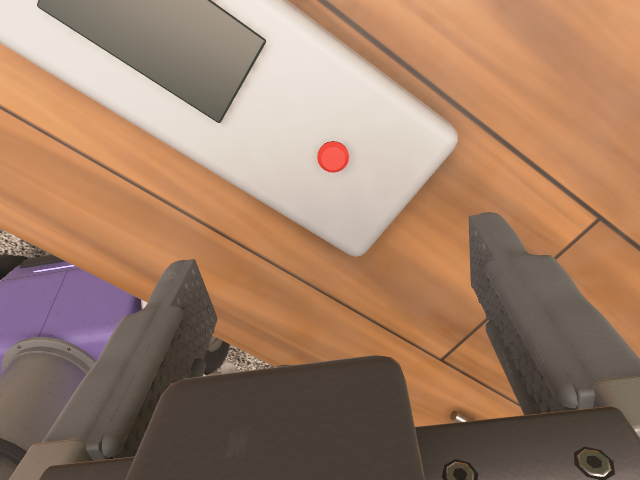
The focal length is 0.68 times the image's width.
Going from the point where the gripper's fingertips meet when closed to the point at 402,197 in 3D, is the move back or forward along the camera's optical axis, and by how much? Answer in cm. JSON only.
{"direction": "forward", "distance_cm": 7.5}

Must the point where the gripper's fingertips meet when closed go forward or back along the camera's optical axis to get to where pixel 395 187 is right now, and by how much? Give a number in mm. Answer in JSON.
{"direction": "forward", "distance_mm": 72}

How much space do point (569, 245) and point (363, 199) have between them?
0.453ft

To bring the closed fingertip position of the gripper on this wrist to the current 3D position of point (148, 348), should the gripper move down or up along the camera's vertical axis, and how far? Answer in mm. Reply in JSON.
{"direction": "down", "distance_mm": 18}

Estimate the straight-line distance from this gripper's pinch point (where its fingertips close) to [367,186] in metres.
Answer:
0.08

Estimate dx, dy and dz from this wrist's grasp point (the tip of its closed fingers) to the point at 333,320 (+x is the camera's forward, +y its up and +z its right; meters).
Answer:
(0.146, -0.045, 0.004)

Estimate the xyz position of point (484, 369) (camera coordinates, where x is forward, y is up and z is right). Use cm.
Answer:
(32.2, -9.5, 12.0)

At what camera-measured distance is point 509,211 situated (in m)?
0.26

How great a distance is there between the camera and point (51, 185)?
0.26 metres

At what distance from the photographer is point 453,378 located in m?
0.33

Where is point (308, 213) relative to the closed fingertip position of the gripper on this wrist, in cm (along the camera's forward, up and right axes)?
(8.0, 2.5, -1.1)

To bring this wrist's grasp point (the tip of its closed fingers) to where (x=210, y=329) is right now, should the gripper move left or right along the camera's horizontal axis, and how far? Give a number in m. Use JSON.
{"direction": "left", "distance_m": 0.045}

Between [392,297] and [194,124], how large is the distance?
0.539ft

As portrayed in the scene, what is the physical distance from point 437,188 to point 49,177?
226mm

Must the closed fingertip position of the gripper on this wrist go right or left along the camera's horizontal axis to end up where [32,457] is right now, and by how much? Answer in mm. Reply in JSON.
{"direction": "left", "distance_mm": 63}

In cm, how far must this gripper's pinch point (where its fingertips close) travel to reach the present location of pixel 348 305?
14.4

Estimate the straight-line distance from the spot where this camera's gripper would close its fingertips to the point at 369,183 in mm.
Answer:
84

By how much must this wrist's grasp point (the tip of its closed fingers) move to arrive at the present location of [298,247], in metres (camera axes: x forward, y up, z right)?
(0.118, 0.006, -0.018)

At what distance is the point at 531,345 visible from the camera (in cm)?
9.5

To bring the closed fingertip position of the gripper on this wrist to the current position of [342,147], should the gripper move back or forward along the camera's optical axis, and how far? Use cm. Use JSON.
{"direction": "forward", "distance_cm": 6.0}
